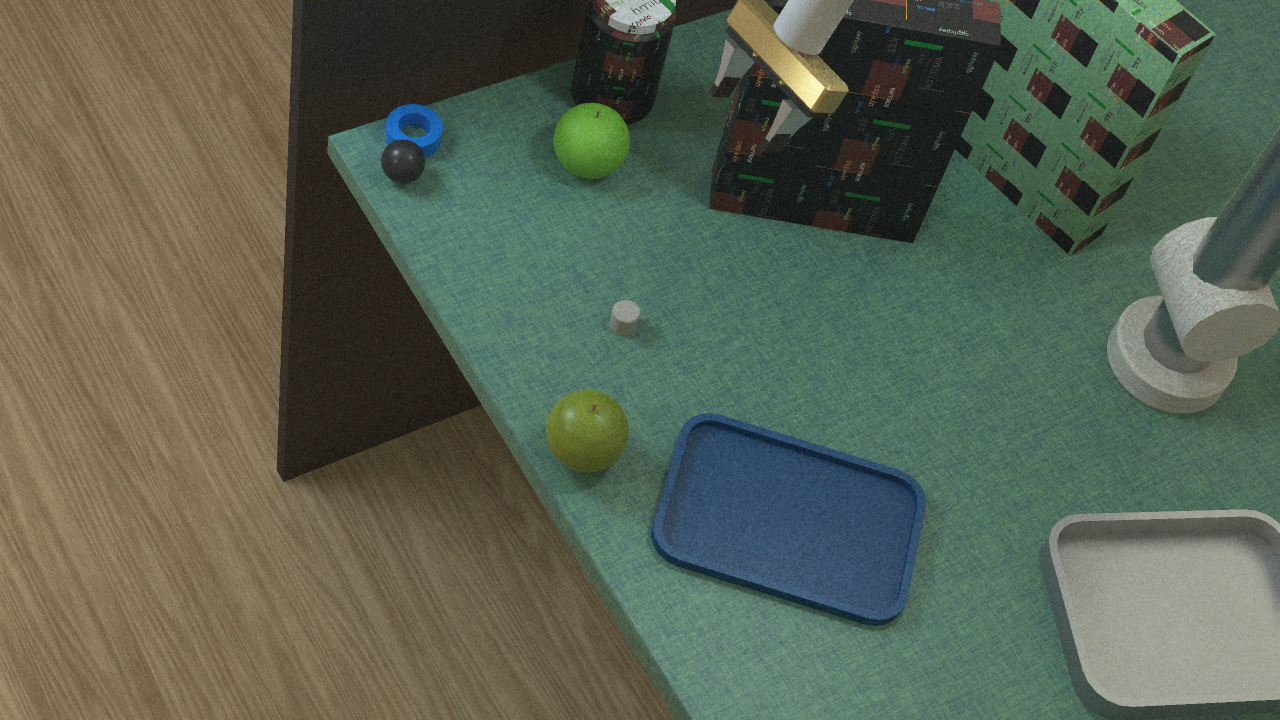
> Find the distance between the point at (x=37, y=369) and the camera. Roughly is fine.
About 260 cm.
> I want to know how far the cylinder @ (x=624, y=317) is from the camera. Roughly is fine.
The camera is 187 cm from the cylinder @ (x=624, y=317).
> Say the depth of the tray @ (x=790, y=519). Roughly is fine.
180 cm.
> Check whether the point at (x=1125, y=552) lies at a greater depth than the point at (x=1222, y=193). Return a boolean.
false
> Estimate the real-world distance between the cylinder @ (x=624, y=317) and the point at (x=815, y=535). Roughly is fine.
Somewhere around 27 cm.
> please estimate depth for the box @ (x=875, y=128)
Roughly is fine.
The depth is 188 cm.
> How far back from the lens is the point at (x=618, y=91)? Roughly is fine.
Roughly 199 cm from the viewpoint.
